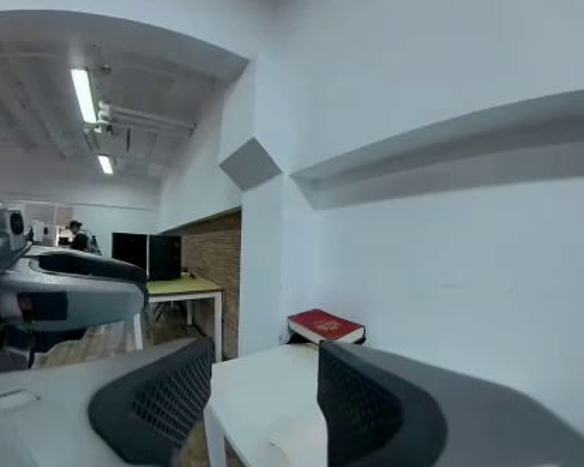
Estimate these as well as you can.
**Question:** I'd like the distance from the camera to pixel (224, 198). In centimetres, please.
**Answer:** The camera is separated from pixel (224, 198) by 155 cm.

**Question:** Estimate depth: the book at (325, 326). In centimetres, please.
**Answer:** The distance from the camera to the book at (325, 326) comes out to 76 cm.

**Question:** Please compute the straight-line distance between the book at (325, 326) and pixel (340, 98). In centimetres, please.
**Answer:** The straight-line distance between the book at (325, 326) and pixel (340, 98) is 83 cm.

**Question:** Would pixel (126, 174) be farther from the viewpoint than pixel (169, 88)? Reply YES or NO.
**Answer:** YES

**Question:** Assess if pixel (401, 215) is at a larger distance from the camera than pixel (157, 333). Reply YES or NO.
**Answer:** NO

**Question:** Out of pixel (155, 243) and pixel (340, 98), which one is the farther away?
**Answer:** Between pixel (155, 243) and pixel (340, 98), the greater distance from the camera belongs to pixel (155, 243).

